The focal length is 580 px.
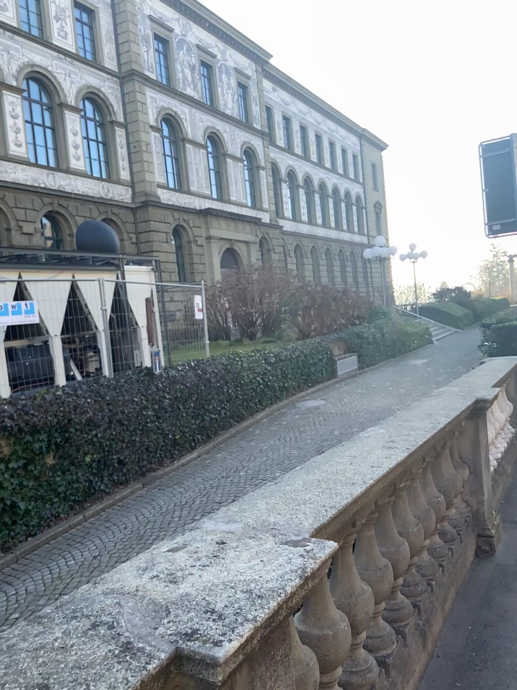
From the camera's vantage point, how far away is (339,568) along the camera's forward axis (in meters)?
2.05

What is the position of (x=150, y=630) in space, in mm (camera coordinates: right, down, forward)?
(-185, 510, 1003)

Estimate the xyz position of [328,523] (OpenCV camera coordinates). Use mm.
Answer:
(217, 566, 1761)

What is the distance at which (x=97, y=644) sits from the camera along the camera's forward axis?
96 centimetres

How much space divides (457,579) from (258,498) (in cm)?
215

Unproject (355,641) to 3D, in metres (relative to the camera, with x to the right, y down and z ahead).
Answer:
(0.36, 1.11, 2.10)

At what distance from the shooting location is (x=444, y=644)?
9.17ft

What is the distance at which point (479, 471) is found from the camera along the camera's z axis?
386 centimetres

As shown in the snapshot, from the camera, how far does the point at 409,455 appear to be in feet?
7.30

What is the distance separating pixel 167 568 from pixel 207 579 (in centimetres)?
11

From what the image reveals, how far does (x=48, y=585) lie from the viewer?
4.04ft

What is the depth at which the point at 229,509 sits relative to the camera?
1.63 m

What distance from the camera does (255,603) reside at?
1.08 m

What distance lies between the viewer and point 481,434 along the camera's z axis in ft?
12.8
